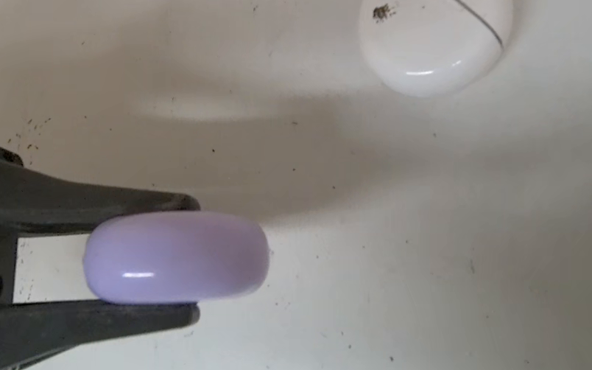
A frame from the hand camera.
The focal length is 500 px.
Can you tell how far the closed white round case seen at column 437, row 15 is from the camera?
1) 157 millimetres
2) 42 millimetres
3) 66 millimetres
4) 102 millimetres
1)
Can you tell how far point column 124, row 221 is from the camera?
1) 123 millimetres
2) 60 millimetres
1)
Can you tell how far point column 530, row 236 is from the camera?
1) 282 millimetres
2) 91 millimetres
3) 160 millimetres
3)
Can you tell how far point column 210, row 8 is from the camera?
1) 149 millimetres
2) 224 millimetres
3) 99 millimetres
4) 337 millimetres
2)
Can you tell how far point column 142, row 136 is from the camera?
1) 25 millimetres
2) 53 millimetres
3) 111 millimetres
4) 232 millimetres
4)
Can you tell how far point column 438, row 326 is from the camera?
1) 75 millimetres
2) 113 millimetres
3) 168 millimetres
3)
